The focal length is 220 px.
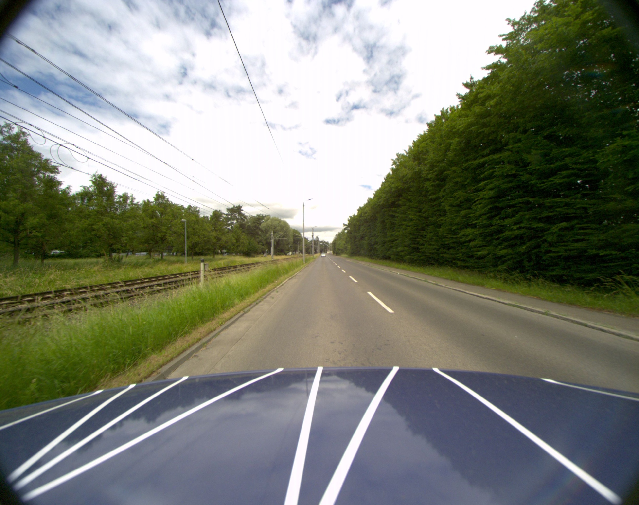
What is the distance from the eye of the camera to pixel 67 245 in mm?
24097

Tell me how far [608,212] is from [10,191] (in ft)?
101

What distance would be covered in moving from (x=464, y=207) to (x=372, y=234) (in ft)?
84.9

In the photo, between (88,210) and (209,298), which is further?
(88,210)

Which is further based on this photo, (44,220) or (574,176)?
(44,220)

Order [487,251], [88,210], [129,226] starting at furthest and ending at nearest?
1. [129,226]
2. [88,210]
3. [487,251]

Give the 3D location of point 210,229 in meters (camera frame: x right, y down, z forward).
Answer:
(-18.82, -4.41, 38.30)

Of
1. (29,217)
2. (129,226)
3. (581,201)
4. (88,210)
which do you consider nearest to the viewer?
(581,201)

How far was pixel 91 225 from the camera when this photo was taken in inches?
828

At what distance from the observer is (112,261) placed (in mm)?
23864

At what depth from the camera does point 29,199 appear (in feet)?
50.9

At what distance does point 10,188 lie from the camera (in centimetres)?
1518

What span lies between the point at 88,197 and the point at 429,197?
32487mm

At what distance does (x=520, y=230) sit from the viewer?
11.0 metres

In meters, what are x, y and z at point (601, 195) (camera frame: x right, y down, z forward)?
(10.65, -2.24, 8.51)

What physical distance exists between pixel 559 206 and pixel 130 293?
17.9m

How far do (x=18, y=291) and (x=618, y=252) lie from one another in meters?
24.5

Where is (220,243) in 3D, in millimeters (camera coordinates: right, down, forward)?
(-19936, -2367, 44451)

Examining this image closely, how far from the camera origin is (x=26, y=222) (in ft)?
50.3

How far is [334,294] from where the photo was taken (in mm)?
8980

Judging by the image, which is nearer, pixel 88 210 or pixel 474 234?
pixel 474 234

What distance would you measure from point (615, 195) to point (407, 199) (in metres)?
19.2

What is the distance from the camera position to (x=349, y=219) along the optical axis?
191 ft
